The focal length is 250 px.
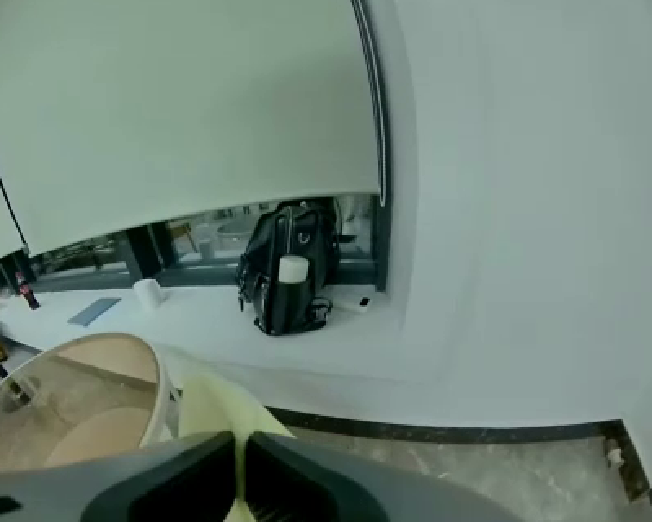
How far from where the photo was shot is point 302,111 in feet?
1.84

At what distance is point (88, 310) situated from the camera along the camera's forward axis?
704 mm

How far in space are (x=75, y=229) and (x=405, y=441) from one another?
4.830ft

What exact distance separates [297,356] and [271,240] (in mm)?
281

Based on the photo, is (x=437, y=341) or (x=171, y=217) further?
(x=171, y=217)

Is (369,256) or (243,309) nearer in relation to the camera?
(243,309)

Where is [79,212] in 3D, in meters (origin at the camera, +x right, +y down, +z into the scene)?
(-0.922, -0.249, 0.659)

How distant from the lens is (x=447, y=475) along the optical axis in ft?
1.88

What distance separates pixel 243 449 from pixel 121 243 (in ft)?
3.36

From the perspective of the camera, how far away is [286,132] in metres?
0.58

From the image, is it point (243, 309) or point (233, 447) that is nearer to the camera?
point (233, 447)

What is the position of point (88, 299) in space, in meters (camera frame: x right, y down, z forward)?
(-1.120, 0.136, 0.817)

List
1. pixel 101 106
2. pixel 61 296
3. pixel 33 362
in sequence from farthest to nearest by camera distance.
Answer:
pixel 61 296 → pixel 101 106 → pixel 33 362

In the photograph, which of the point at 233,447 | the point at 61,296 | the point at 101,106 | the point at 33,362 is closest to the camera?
the point at 233,447

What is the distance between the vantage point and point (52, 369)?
0.37m

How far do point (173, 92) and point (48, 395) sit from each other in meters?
0.95

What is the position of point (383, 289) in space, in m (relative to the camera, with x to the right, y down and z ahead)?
(0.174, 0.081, 0.761)

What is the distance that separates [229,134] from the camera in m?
0.58

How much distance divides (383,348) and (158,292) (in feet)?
2.48

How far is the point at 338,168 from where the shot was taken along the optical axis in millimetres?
604

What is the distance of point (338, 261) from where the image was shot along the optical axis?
782 millimetres

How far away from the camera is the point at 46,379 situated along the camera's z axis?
0.34 m

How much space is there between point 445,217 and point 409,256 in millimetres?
99
